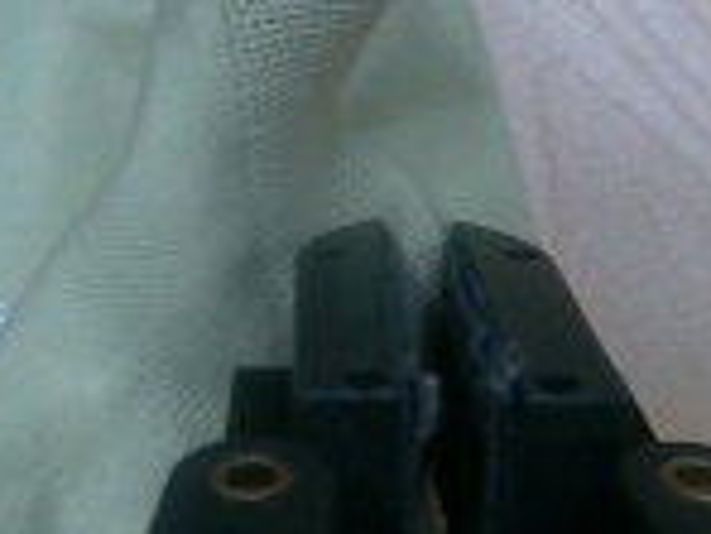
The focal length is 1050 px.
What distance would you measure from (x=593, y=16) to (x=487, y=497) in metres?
0.074

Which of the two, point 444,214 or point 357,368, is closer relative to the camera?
point 357,368

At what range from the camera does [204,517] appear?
0.065m

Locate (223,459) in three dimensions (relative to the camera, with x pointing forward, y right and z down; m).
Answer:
(0.070, -0.009, 0.013)

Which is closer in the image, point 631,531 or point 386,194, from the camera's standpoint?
point 631,531

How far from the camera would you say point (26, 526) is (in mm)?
85

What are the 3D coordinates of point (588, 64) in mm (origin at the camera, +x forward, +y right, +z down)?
(128, 28, -24)

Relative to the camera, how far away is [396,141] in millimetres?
97

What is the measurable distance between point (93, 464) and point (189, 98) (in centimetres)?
3.0

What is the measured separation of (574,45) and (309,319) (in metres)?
0.064

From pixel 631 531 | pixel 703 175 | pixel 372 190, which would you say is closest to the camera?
pixel 631 531

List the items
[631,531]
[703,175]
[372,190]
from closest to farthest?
[631,531] < [372,190] < [703,175]

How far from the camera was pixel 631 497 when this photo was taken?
70 mm

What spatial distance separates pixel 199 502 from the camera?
0.217 ft

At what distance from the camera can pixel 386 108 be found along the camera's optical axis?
3.81 inches

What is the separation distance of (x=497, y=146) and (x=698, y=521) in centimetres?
6.1

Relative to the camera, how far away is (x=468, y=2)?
0.128m

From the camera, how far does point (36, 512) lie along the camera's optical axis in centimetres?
8.5

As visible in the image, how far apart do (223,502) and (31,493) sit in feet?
0.086

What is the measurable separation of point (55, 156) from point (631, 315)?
65 millimetres

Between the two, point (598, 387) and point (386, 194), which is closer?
point (598, 387)

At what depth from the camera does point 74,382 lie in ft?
0.277

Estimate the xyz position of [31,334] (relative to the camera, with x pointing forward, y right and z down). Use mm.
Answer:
(86, -27, 6)
